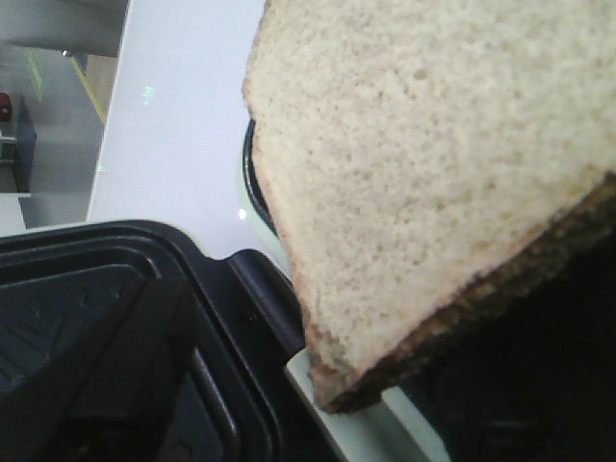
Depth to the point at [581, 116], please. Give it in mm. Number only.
73
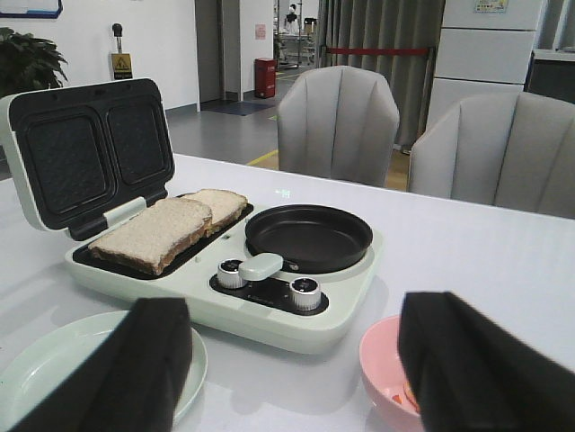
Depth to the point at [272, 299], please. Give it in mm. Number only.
452
